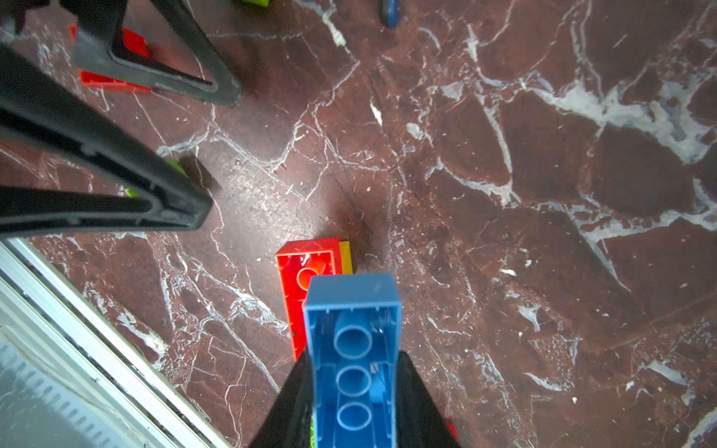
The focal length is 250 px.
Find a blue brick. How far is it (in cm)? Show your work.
Pixel: (352, 307)
Opposite edges: (311, 360), (397, 360)
Size in pixels = 397 - 311 = 86 px
Actual size: about 2.9 cm
Depth = focal length * actual size / size in pixels = 250 * 2.9 / 86 = 8.4 cm
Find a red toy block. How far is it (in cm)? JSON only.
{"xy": [307, 258], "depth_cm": 13.9}
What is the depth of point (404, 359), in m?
0.09
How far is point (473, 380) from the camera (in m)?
0.21
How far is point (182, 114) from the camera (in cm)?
18.1
